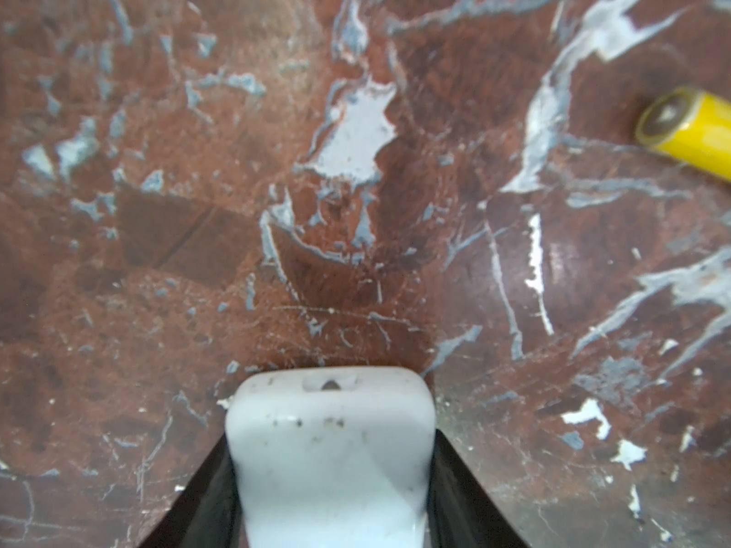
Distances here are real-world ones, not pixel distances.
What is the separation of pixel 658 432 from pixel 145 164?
0.160m

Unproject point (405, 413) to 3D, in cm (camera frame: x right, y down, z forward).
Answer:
(0.9, 3.2, 7.7)

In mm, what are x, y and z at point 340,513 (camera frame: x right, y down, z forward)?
(-7, 60, 82)

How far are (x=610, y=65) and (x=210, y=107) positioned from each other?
8.2 cm

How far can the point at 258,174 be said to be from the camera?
0.068m

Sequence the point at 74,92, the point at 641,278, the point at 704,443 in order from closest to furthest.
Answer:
the point at 74,92
the point at 641,278
the point at 704,443

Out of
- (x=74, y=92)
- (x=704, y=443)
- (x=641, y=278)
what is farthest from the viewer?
(x=704, y=443)

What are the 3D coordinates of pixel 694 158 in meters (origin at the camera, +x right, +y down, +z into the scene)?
(0.064, -0.021, 0.066)

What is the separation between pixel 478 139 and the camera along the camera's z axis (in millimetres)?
69

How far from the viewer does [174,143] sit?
2.52 inches

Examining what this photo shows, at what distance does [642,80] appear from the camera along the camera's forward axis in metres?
0.067

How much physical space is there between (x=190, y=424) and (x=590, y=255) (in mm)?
121

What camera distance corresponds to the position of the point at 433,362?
8.9 cm

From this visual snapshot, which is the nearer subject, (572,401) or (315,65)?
(315,65)

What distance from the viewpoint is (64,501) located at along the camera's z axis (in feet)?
0.335

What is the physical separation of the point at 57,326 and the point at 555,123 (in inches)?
5.22

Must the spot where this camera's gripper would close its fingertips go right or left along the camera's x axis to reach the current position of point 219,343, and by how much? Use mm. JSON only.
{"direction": "left", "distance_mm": 32}

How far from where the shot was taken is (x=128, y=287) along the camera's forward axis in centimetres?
7.5

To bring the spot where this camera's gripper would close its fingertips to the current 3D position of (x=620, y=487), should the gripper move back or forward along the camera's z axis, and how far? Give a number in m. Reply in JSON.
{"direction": "forward", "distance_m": 0.018}

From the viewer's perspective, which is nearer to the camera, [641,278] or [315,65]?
[315,65]

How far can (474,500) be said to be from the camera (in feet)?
0.222

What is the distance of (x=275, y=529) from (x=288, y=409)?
0.036 metres

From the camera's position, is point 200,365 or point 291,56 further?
point 200,365

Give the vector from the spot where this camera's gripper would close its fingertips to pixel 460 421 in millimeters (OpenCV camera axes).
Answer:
(38, -8, 4)

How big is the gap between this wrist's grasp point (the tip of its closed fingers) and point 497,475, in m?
0.056

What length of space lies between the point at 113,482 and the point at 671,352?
0.178m

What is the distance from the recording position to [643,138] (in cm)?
6.8
